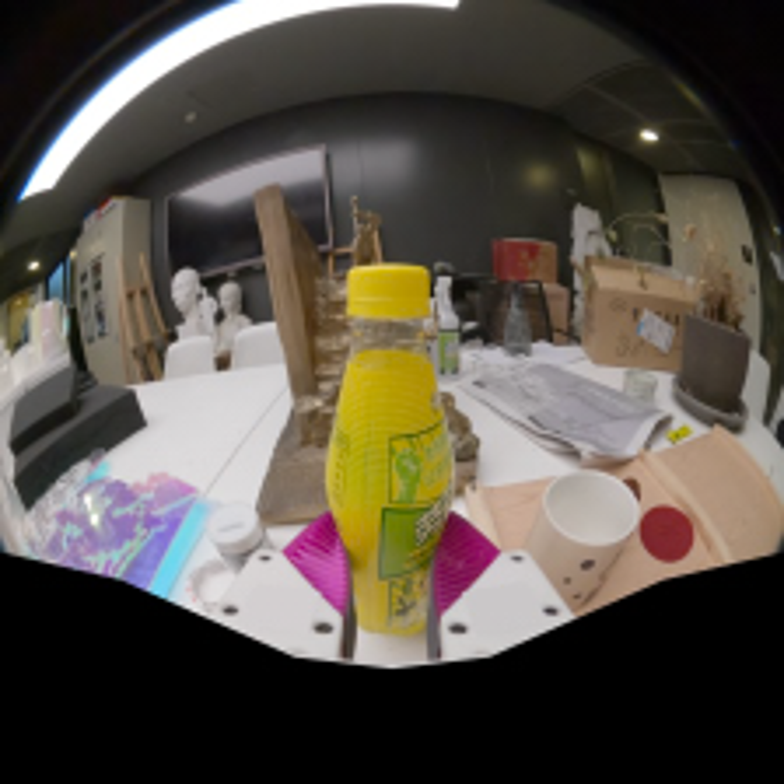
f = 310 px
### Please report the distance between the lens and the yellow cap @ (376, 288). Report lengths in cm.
~9.4 cm

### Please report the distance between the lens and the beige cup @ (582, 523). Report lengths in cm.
~21.5 cm

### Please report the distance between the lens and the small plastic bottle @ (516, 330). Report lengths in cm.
~77.6 cm

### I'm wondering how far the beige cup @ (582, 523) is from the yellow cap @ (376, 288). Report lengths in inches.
~10.3 in

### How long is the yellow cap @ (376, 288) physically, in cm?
~2.7 cm

